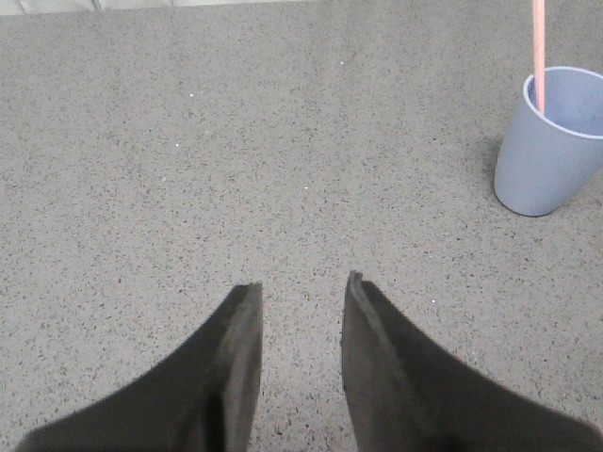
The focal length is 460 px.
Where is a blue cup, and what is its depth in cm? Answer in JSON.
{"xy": [551, 151], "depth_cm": 32.8}
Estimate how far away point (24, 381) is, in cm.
31.0
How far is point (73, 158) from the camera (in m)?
0.437
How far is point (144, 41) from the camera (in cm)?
55.3
